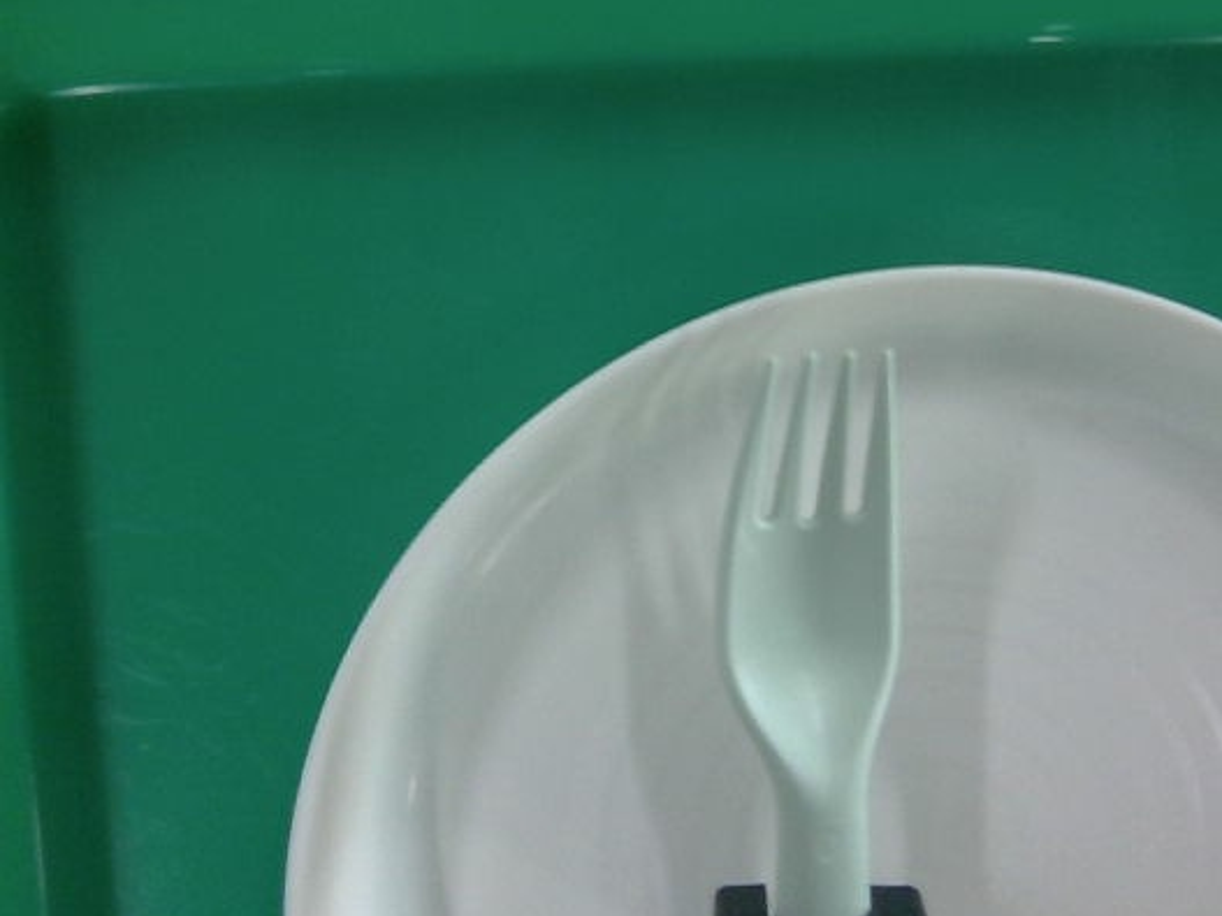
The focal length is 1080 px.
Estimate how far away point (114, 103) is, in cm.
16.3
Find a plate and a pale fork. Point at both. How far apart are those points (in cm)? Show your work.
Plate: pixel (1114, 601), depth ≈ 16.9 cm
Pale fork: pixel (810, 601), depth ≈ 15.8 cm
Gap in the image plane ≈ 4.8 cm
Depth gap = 16.9 - 15.8 = 1.1 cm
Distance = sqrt(gap in the image plane^2 + depth gap^2) = sqrt(4.8^2 + 1.1^2) = 4.9 cm
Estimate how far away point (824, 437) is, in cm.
16.1
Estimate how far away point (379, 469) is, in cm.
16.7
